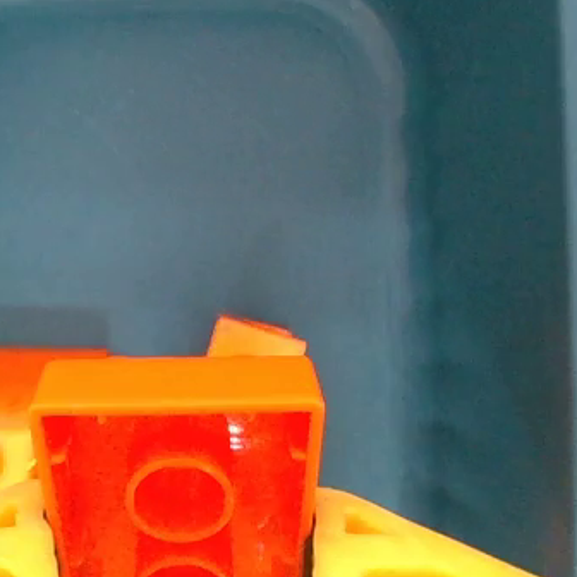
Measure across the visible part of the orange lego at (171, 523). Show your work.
True size ~ 2.9 cm
Opposite edges: (50, 523), (311, 523)
Apparent size = 311 - 50 = 261 px
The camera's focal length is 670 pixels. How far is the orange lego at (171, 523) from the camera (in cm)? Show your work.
Depth = focal length * true size / apparent size = 670 * 2.9 / 261 = 7.4 cm
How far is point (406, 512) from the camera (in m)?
0.166
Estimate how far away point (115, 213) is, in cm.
17.4
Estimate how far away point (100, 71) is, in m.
0.174
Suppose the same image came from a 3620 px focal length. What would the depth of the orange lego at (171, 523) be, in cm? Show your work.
Depth = focal length * true size / apparent size = 3620 * 2.9 / 261 = 40.2 cm
